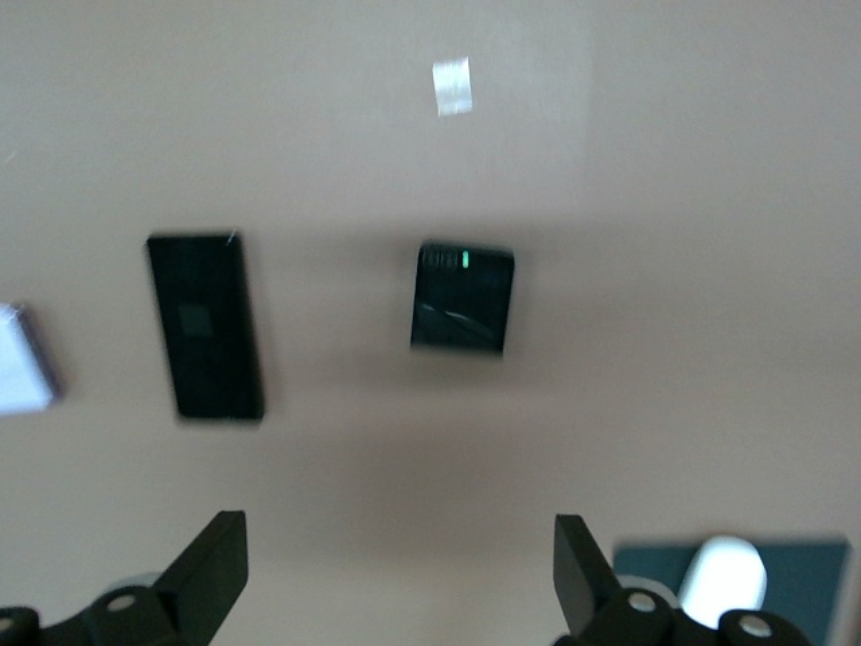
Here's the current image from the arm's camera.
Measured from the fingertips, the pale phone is forty centimetres away.
